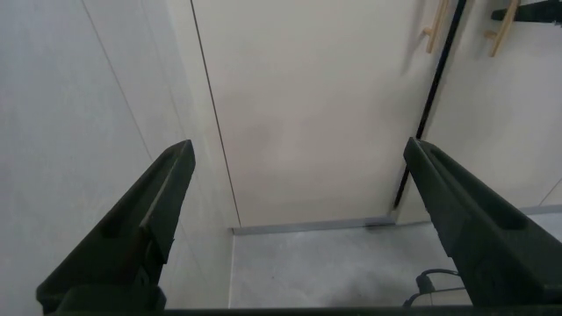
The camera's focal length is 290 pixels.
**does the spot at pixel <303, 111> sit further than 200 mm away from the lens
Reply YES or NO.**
YES

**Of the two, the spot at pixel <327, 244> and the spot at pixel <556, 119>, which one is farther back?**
The spot at pixel <327, 244>

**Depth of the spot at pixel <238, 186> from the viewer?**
630 mm

